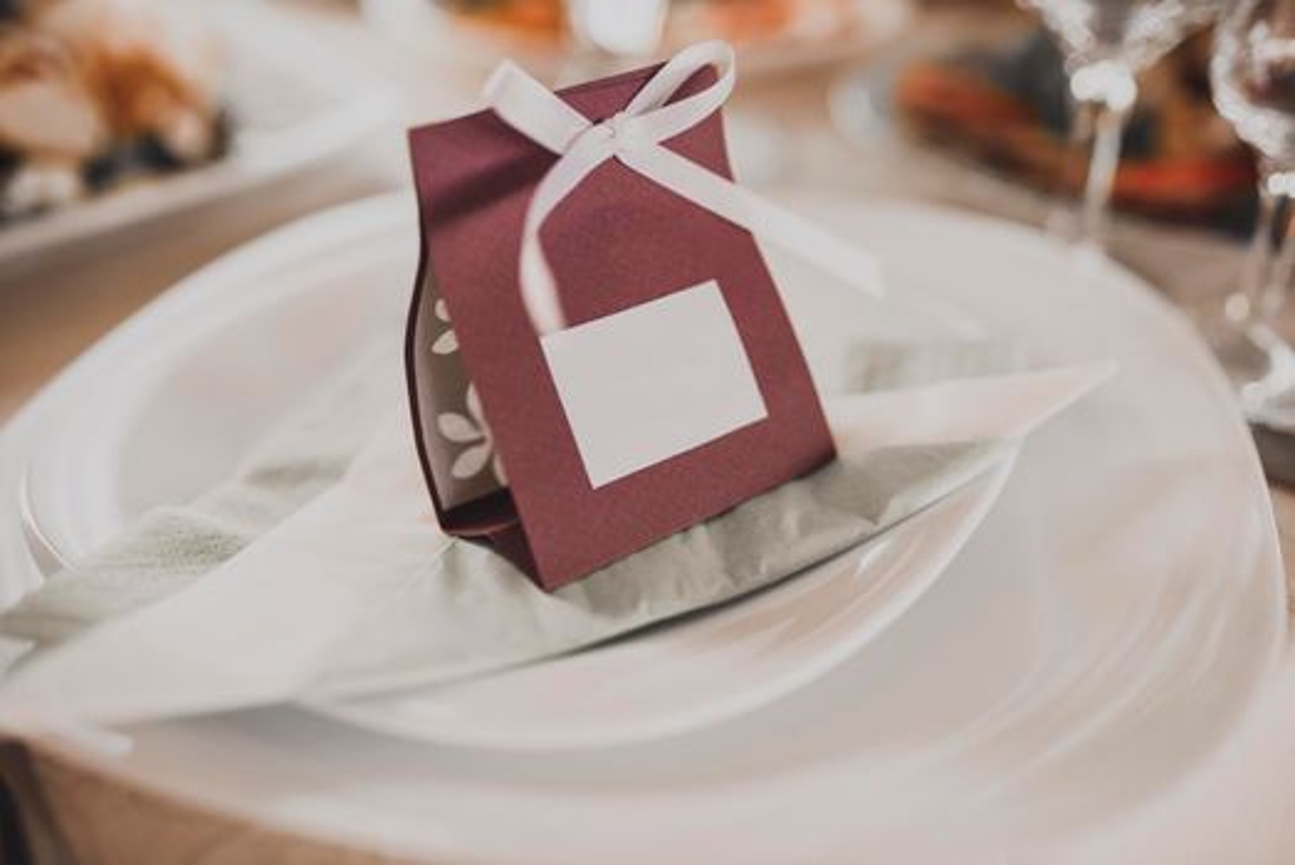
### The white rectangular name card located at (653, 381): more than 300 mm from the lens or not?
Yes.

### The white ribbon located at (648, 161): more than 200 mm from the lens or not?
Yes.

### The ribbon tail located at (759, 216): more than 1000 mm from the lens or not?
No.

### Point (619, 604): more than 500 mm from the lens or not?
No.

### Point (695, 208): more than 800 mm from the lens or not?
No.

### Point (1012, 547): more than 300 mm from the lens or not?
Yes.

